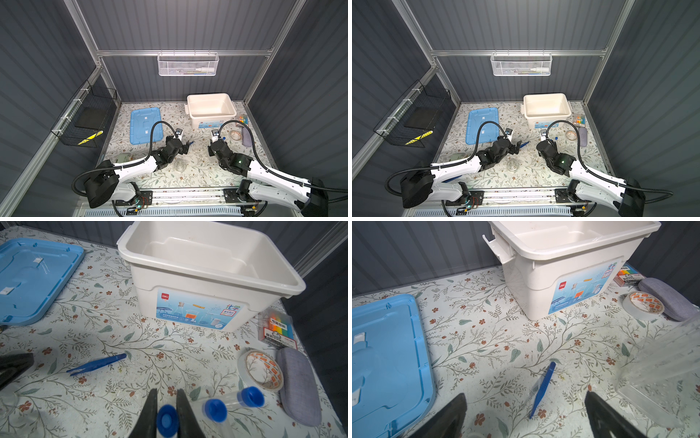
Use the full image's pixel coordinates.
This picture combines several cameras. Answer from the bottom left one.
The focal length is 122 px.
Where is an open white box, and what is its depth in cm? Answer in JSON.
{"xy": [207, 283], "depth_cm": 21.4}
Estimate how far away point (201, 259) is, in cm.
38.2
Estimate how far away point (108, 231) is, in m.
0.51
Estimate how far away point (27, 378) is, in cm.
23.1
